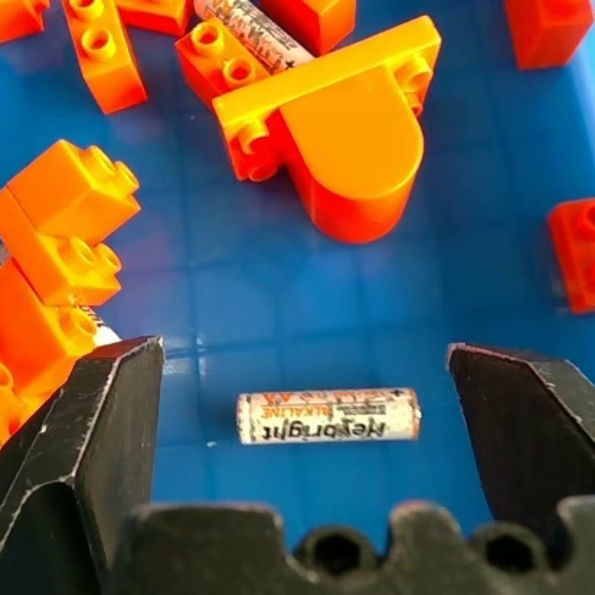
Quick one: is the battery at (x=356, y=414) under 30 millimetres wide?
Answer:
Yep.
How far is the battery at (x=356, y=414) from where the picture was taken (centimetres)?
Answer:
It's 14.2 centimetres away.
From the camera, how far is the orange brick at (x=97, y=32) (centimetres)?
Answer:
Maybe 16.1 centimetres.
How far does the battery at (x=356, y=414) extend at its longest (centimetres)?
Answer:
I'd put the battery at (x=356, y=414) at 4.6 centimetres.
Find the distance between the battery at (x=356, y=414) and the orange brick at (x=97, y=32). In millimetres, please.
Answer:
approx 130 millimetres
